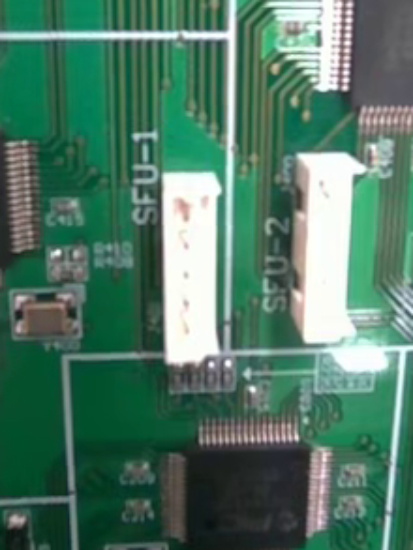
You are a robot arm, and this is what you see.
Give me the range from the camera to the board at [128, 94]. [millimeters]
50 mm

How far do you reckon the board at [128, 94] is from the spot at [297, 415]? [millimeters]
28 mm

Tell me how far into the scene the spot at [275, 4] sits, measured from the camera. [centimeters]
4.8 cm

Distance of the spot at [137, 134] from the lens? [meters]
0.051 m

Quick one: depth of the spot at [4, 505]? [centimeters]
6.0 cm

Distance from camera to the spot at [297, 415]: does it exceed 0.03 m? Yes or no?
Yes

